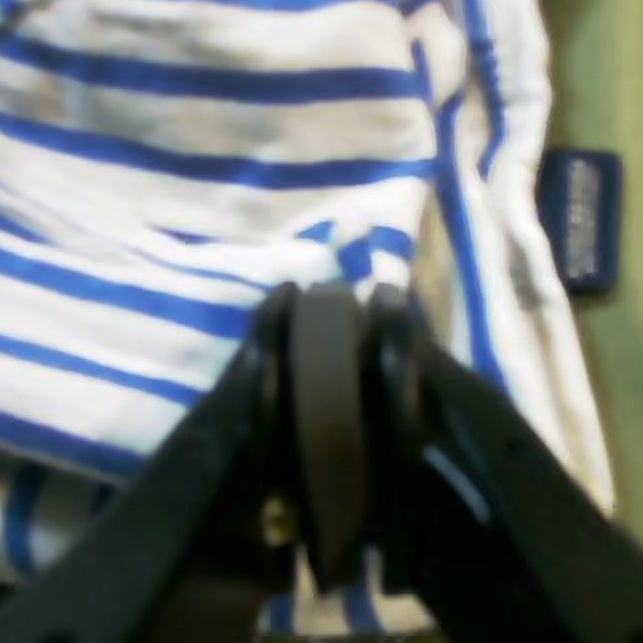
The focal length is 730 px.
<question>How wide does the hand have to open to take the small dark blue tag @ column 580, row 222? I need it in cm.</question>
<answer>1.8cm</answer>
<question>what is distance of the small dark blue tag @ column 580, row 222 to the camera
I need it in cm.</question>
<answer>16.4cm</answer>
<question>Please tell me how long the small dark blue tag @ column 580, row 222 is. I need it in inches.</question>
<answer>1.3in</answer>
